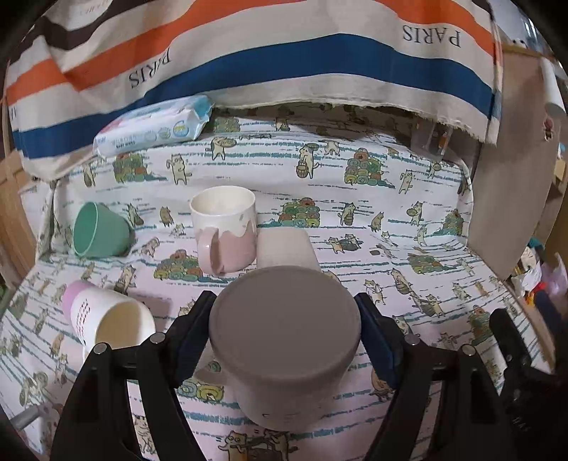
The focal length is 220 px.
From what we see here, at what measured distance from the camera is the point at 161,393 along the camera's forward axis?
0.152ft

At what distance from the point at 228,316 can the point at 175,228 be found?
11.86 inches

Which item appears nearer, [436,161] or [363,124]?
[436,161]

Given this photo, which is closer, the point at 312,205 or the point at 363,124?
the point at 312,205

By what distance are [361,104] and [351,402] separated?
354 mm

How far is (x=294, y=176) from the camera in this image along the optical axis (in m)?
0.324

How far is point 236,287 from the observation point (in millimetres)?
109

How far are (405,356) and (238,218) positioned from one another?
0.686 ft

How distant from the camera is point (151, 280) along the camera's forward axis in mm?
257

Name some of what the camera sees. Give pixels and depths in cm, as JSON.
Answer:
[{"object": "cat-print cloth", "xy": [408, 255], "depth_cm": 34.1}, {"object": "white-and-pink cup", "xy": [110, 319], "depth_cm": 13.6}, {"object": "beige cup", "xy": [288, 248], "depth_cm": 22.9}, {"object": "green cup", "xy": [98, 231], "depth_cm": 24.6}, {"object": "pink-and-white mug", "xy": [224, 234], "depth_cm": 24.1}, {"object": "grey-beige cup", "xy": [284, 330], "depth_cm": 8.9}]

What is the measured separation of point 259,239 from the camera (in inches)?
9.99

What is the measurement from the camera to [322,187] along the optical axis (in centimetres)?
34.3

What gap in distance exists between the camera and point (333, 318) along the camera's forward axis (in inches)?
3.68

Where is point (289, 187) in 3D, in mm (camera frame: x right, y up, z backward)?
(11, 78, -339)

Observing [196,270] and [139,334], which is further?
[196,270]

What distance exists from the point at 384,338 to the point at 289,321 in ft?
0.138

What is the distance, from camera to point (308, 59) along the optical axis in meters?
0.244

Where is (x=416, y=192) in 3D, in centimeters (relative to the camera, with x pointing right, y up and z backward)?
(26.7, 8.9, -37.1)
